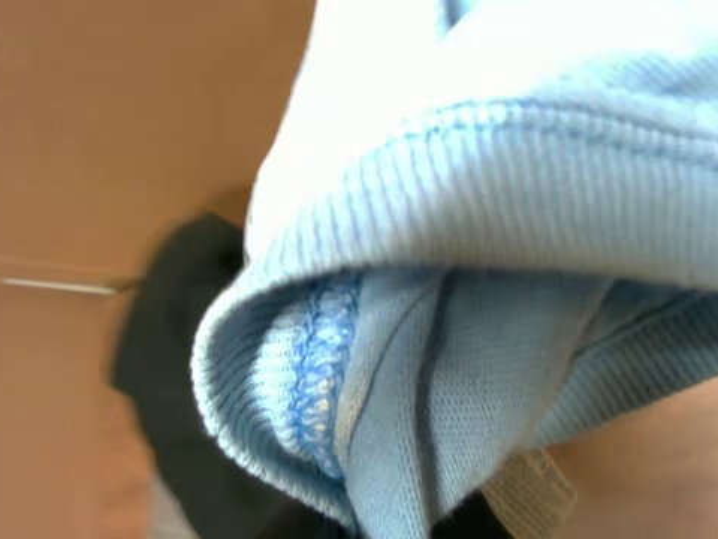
Judge whether point (87, 321) lies more than 54 in away from the camera. Reply YES or NO. NO
Point (228, 412) is it farther from camera than point (103, 51)? Reply YES or NO. NO
What distance separates point (453, 168) from the camera? 2.5 in
From the camera's point of view, which is nearer: point (341, 376) or point (244, 142)? Point (341, 376)
